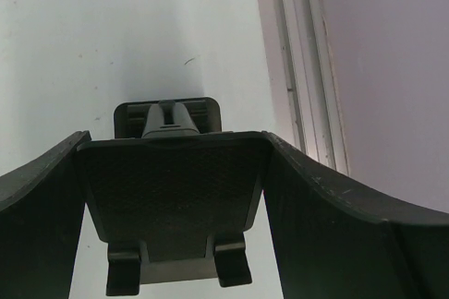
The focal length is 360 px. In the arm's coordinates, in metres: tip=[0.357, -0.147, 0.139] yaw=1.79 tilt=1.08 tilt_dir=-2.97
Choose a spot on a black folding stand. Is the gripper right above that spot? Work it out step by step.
Black folding stand: at (170, 188)
Going straight down, the gripper lands at: (174, 139)
Gap right in the image ≈ -0.002 m
Gap up in the image ≈ -0.019 m
Image right, in the arm's axes = (cos(yaw), sin(yaw)) = (cos(1.79), sin(1.79)) = (-0.217, 0.976)
Image up, in the arm's axes = (-sin(yaw), cos(yaw)) = (-0.976, -0.217)
Move = gap right × image right + gap up × image up = -0.002 × (-0.217, 0.976) + (-0.019) × (-0.976, -0.217) = (0.019, 0.002) m
Goal = tip + move = (0.357, -0.147) + (0.019, 0.002) = (0.376, -0.145) m
Length of the move = √(0.019² + 0.002²) = 0.019 m
Lined up (within 0.02 m)? 0.019 < 0.02, so yes
